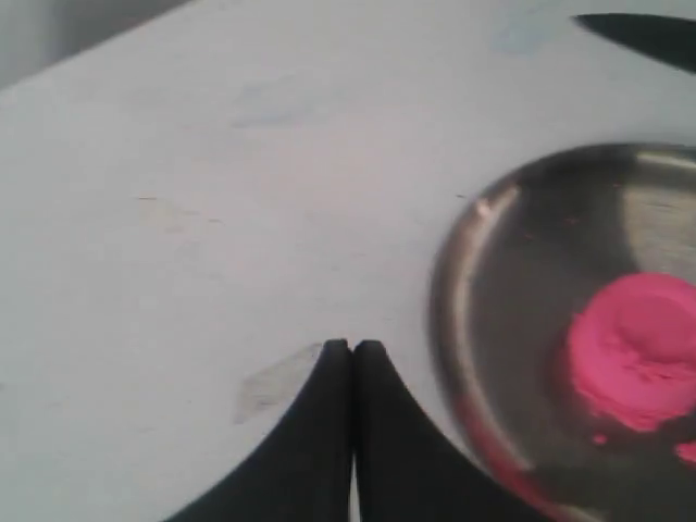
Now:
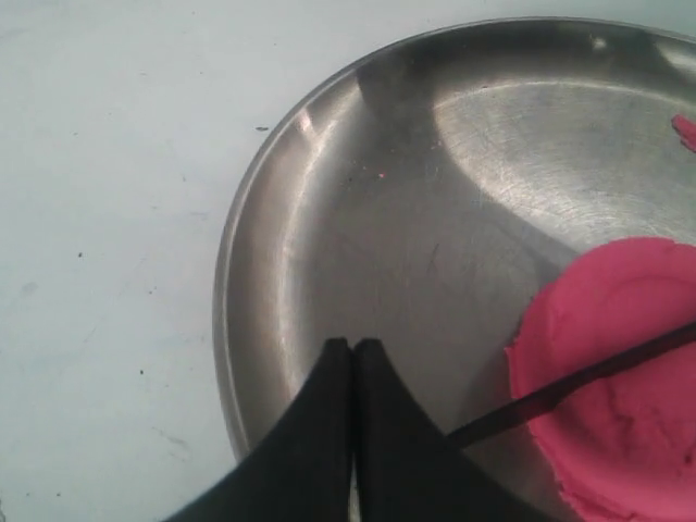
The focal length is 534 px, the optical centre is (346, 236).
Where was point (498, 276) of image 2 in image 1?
[573, 305]
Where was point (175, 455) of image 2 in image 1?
[394, 355]
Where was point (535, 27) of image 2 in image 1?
[640, 151]
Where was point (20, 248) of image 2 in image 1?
[324, 247]
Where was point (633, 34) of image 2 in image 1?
out of view
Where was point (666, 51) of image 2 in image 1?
out of view
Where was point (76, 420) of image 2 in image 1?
[352, 331]
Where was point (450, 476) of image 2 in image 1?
on the gripper
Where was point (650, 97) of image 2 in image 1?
out of view
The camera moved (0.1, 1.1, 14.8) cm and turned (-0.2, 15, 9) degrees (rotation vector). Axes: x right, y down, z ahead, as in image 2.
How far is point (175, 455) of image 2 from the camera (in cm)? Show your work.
Same point in image 1: (394, 355)
Lens distortion: small
Corrected for the turn = (394, 355) rotated by (0.2, -15, -9) degrees = (272, 356)
Shift in y = 356 - 455 = -99 px
Pixels from centre = 356 - 236 = 120 px
Depth = (focal length · move down - pixels from centre · move ahead) / shift = (534 · 1.1 - 120 · 14.8) / (-99) = (587.4 - 1776) / (-99) = -1188.6 / (-99) = 12.0 cm
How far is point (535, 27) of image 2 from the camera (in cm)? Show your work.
Same point in image 1: (640, 151)
Lens distortion: small
Corrected for the turn = (640, 151) rotated by (0.2, -15, -9) degrees = (463, 127)
Shift in y = 127 - 27 = 100 px
Pixels from centre = 127 - 236 = -109 px
Depth = (focal length · move down - pixels from centre · move ahead) / shift = (534 · 1.1 - (-109) · 14.8) / 100 = (587.4 - (-1613.2)) / 100 = 2200.6 / 100 = 22.0 cm
